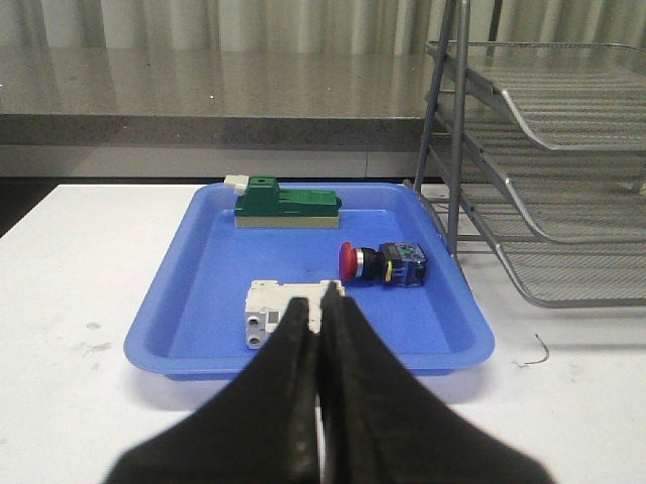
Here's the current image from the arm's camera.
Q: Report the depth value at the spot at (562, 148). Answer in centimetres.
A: That's 35.7 cm.
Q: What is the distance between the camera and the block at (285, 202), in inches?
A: Its depth is about 21.8 in.
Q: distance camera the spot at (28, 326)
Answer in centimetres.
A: Close to 40.1 cm.
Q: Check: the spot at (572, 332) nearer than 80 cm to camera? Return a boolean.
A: true
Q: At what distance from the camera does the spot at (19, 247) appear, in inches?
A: I'd estimate 20.3 in.
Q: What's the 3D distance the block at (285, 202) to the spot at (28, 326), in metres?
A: Somewhere around 0.268 m.
